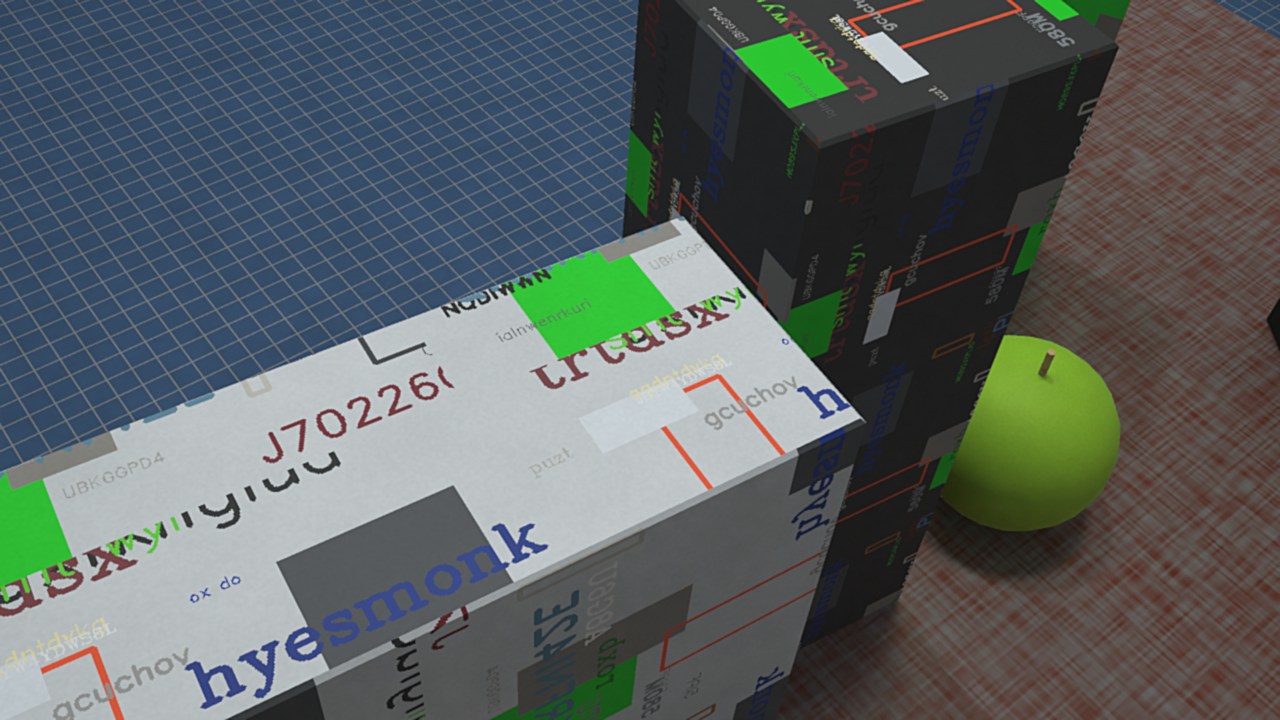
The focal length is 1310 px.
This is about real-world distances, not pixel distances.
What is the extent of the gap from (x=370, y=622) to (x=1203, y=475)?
0.371m

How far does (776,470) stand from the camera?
20.1cm

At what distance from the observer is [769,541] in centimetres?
21.7

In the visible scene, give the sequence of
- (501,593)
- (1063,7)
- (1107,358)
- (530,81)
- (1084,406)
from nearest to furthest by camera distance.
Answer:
(501,593), (1063,7), (1084,406), (1107,358), (530,81)

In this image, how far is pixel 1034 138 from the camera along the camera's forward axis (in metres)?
0.270

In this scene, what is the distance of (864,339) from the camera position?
11.50 inches

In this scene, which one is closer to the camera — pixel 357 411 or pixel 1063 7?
pixel 357 411

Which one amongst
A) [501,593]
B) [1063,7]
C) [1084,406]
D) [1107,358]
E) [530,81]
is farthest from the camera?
[530,81]

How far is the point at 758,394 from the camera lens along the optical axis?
20.8cm

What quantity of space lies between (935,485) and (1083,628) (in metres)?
0.091

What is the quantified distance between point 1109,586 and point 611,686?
26.2 cm

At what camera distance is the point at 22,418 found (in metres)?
1.265

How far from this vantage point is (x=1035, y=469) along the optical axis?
0.402m

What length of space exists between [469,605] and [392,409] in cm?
3.7

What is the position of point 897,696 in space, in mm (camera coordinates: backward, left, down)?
(-400, -78, 102)

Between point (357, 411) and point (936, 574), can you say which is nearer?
point (357, 411)

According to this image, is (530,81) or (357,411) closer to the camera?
(357,411)

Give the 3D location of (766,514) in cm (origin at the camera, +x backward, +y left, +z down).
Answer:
(-20.9, -2.0, 2.5)

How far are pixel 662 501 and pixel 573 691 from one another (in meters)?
0.044

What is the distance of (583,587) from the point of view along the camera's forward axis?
0.193 metres

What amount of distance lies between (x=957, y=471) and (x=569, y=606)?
0.245 meters

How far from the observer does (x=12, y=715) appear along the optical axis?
165 mm

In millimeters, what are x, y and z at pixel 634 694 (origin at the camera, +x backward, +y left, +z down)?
(-231, 1, 59)
